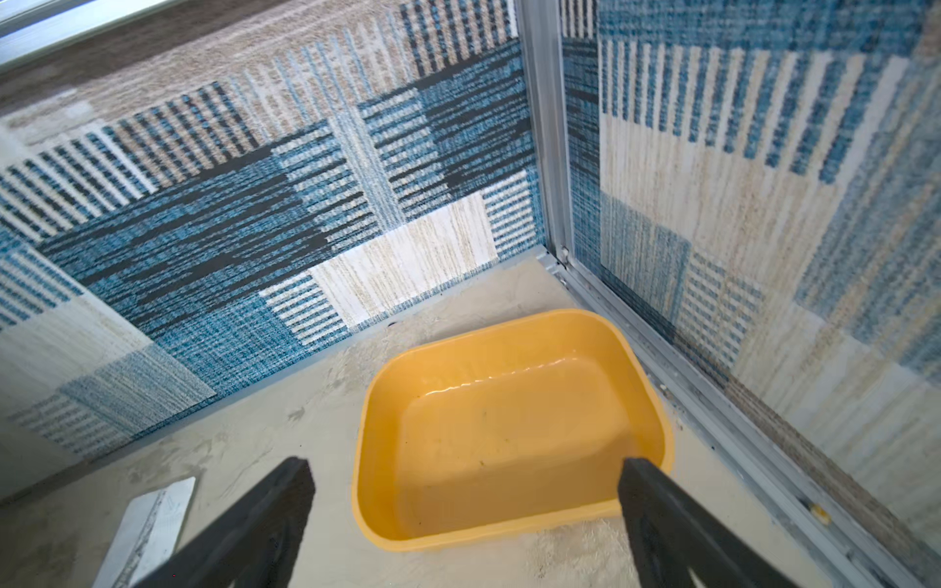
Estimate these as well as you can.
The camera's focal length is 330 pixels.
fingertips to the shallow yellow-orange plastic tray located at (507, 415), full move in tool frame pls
right 0.043 m, down 0.175 m and forward 0.195 m

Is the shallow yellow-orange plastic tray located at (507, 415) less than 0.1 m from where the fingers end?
nope

